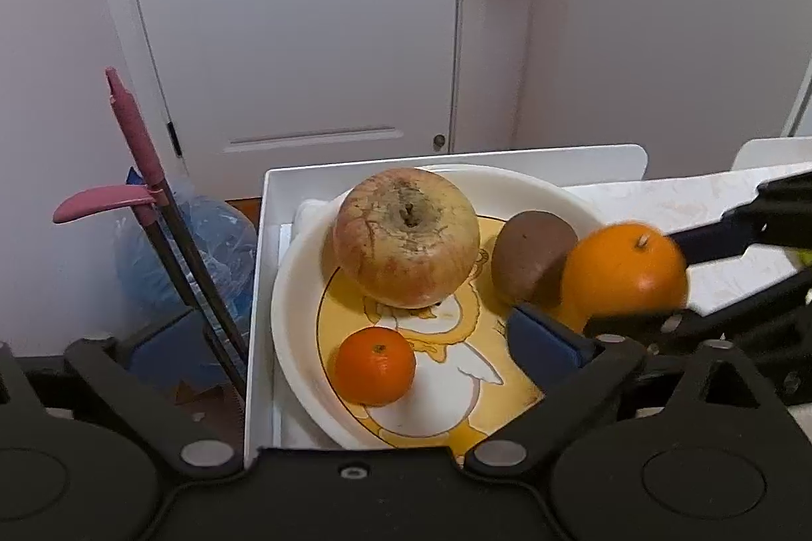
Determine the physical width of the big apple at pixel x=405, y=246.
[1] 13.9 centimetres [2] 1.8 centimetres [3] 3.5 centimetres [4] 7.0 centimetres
4
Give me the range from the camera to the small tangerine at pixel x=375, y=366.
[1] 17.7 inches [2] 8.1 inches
2
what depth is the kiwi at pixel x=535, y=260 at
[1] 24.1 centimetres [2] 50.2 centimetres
1
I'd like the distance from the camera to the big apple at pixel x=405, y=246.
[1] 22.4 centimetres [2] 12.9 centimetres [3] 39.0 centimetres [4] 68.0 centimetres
1
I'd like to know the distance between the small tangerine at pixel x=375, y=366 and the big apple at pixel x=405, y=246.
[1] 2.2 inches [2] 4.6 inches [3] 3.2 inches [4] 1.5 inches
1
